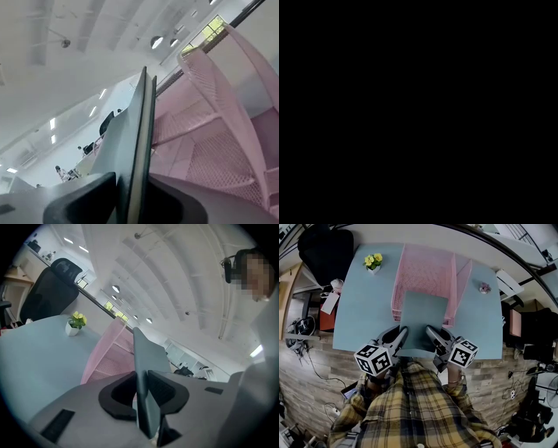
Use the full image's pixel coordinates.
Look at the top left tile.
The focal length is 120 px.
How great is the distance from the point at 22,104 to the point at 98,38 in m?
2.819

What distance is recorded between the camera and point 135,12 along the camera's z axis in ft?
10.302

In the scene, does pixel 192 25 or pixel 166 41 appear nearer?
pixel 192 25

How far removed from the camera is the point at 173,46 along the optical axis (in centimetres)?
549.2

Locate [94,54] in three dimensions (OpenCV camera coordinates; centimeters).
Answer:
(-142.0, -189.2, 343.8)

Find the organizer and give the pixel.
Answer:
[251,138]

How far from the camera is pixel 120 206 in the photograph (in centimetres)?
8.0

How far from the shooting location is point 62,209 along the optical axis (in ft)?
0.139

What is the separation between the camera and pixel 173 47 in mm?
5569

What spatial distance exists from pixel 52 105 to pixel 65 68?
1.080 m

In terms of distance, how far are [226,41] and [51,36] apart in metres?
2.988

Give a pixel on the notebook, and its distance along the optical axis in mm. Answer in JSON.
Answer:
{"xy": [137, 153], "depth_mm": 94}

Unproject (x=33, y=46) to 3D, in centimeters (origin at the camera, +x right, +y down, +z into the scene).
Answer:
(-217.4, -141.8, 172.6)

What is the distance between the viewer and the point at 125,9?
2862 mm

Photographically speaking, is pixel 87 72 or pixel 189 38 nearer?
pixel 87 72

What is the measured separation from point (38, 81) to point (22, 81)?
1.250 feet

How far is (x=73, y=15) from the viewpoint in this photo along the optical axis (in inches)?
75.14

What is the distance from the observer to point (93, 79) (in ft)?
11.631

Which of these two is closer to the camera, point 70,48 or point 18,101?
point 18,101
